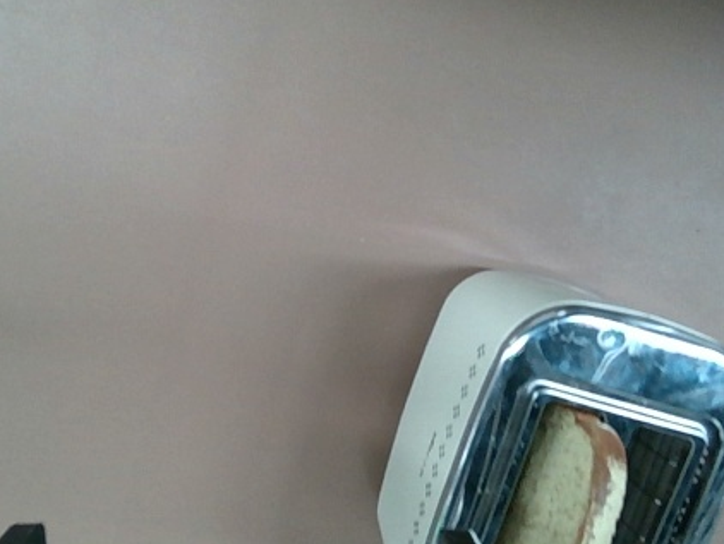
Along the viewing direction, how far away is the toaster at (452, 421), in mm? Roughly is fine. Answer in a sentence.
Looking through the camera, the toaster at (452, 421) is about 406 mm away.
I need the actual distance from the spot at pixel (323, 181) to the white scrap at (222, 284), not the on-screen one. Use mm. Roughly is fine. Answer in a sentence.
This photo doesn't show any white scrap.
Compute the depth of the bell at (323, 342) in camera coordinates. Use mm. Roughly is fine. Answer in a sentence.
This photo doesn't show any bell.
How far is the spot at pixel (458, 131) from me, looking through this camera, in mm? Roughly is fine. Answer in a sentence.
Relative to the camera, the spot at pixel (458, 131) sits at a depth of 531 mm.
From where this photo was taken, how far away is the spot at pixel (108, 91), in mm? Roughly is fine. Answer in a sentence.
Along the camera's viewing axis, the spot at pixel (108, 91) is 501 mm out.
